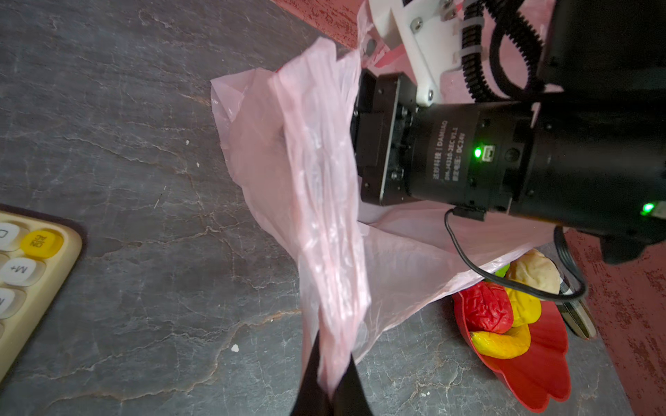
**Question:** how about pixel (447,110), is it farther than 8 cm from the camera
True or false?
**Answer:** True

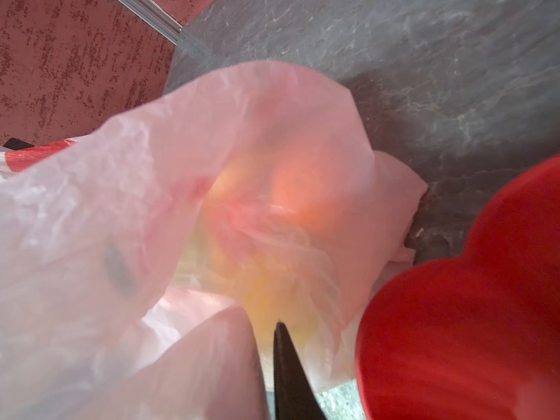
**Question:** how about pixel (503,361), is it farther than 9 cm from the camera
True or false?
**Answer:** True

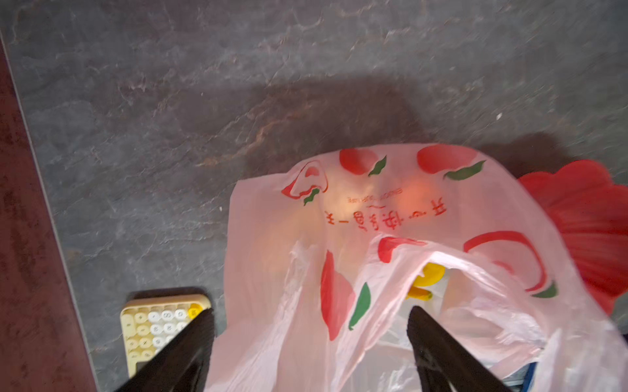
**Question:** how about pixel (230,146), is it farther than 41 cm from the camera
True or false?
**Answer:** False

